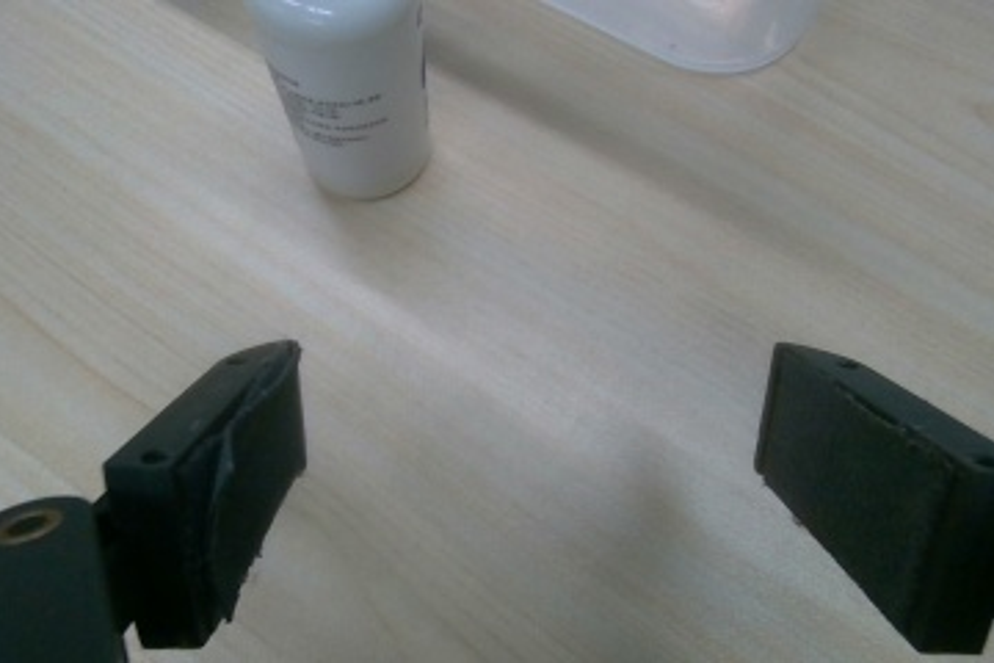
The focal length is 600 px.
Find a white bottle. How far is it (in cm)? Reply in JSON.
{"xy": [343, 45], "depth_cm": 10.0}
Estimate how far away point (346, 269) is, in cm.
13.5
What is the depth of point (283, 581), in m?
0.11
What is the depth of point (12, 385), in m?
0.12
